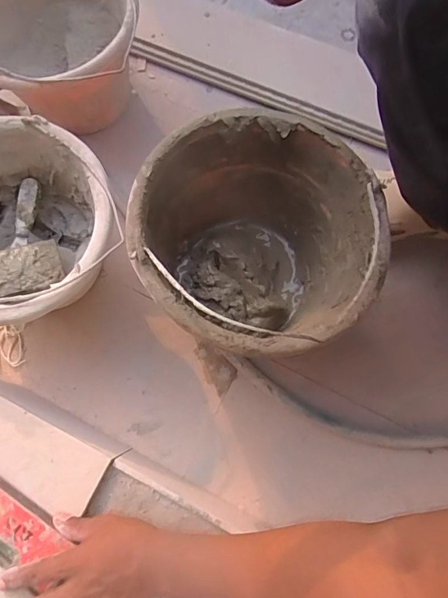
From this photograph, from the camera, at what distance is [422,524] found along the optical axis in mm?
281

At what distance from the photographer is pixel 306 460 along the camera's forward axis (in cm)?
55.2

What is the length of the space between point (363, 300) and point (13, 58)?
0.619 meters

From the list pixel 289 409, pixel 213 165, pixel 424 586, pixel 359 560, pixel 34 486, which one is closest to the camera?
pixel 424 586

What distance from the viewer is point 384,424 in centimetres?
56.6

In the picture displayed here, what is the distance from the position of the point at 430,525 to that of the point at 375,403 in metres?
0.314

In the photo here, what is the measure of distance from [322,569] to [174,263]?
0.403 m

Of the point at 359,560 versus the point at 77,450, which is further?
the point at 77,450

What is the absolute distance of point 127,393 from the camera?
567 millimetres

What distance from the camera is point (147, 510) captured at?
1.502 feet

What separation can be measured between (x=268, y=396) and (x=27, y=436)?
31.0 centimetres

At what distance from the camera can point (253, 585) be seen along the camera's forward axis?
0.313 metres

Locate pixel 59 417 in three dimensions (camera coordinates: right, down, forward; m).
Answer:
(-0.217, 0.157, 0.538)

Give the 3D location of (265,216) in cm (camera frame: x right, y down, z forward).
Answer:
(6.3, -12.6, 62.0)

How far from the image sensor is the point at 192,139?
46.1cm

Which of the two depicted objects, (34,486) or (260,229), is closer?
(34,486)

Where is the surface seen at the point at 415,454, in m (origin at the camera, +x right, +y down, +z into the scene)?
(0.258, 0.210, 0.553)

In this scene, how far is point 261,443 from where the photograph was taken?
0.560 meters

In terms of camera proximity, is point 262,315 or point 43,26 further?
point 43,26

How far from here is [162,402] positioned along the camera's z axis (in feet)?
1.866

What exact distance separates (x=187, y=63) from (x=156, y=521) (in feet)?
2.207

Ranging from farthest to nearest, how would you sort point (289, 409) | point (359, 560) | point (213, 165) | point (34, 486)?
point (289, 409) → point (213, 165) → point (34, 486) → point (359, 560)

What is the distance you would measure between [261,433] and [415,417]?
21.3 cm
